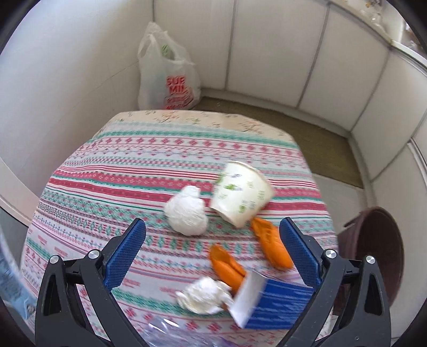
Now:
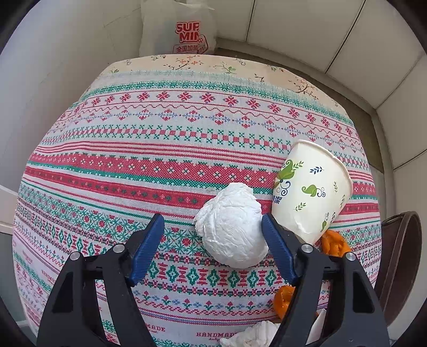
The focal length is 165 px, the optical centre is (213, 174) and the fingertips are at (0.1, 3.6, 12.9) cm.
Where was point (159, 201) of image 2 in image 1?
[146, 198]
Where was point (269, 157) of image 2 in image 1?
[213, 174]
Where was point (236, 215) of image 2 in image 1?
[187, 206]
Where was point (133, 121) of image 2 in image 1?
[133, 155]
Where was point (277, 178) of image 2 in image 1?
[214, 185]
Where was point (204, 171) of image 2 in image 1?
[172, 182]
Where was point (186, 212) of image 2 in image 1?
[161, 204]
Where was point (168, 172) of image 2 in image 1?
[152, 183]
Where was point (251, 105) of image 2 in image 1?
[206, 144]
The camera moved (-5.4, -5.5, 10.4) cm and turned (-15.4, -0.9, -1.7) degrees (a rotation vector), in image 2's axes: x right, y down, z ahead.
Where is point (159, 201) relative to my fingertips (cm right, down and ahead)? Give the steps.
Match in image 1: (146, 198)
Lens distortion: small
With the camera's turn undone = (146, 198) rotated by (15.4, 0.9, 1.7) degrees = (149, 151)
Shift in y = 151 - 201 = -50 px
Pixels from centre = 151 - 174 = -23 px
Depth = (focal length * move down - pixels from centre * move ahead) / shift = (165 * (-5.5) - (-23) * 10.4) / (-50) = (-907.5 - (-239.2)) / (-50) = -668.3 / (-50) = 13.4 cm
Right of the camera ~ -4.6 cm
Down from the camera ~ 2.3 cm
Offset = (right, down, depth) - fingertips = (-4.6, 2.3, 13.4) - (0.1, 3.6, 12.9) = (-4.7, -1.3, 0.5) cm
Between the fingers? maybe
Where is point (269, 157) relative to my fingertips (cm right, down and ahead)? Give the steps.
Match in image 1: (213, 174)
Lens distortion: small
With the camera's turn undone = (213, 174) rotated by (15.4, 0.9, 1.7) degrees = (216, 129)
Shift in x = 216 - 269 = -53 px
Pixels from centre = 216 - 213 = 3 px
Depth = (focal length * move right - pixels from centre * move ahead) / shift = (165 * (-5.4) - 3 * 10.4) / (-53) = (-891 - 31.2) / (-53) = -922.2 / (-53) = 17.4 cm
Right of the camera ~ 6.2 cm
Down from the camera ~ -1.9 cm
Offset = (right, down, depth) - fingertips = (6.2, -1.9, 17.4) - (0.1, 3.6, 12.9) = (6.1, -5.5, 4.5) cm
Between the fingers? no
